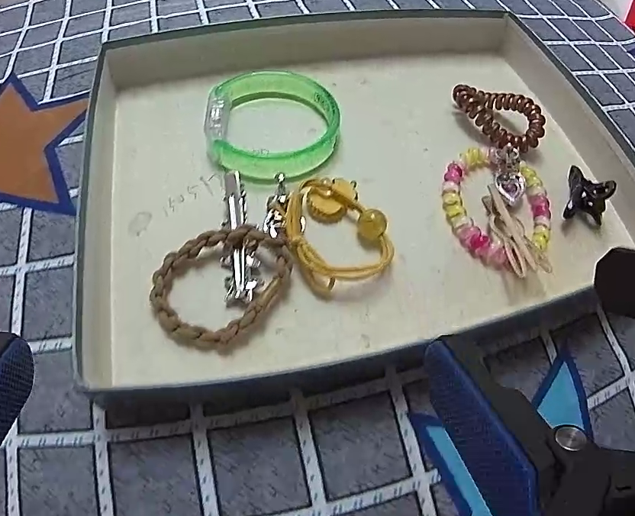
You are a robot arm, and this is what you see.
1. Assess if the spot at (272, 51) is at a larger distance from the camera than the spot at (462, 430). Write 1 for yes and 0 for no.
1
2. Straight-line distance, the spot at (234, 416) to the spot at (272, 51), in centimetres?
about 21.4 centimeters
3. Say the depth of the spot at (298, 460). Measure in centimetres.
about 16.5 centimeters
